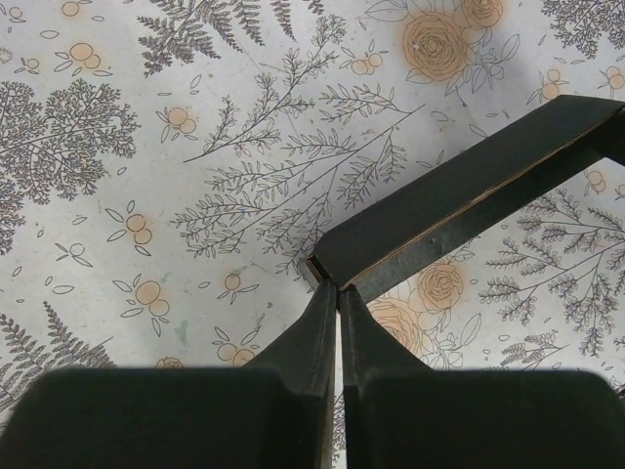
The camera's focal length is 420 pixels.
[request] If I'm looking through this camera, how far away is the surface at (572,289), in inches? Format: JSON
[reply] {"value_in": 9.3}
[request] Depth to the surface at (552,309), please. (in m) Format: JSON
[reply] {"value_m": 0.234}
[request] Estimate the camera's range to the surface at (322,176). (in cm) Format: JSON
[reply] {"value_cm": 23.3}
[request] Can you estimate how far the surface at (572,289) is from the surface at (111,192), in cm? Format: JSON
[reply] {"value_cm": 26.4}
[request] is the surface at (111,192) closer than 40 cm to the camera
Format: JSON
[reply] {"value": true}
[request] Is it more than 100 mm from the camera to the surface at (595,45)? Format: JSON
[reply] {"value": true}
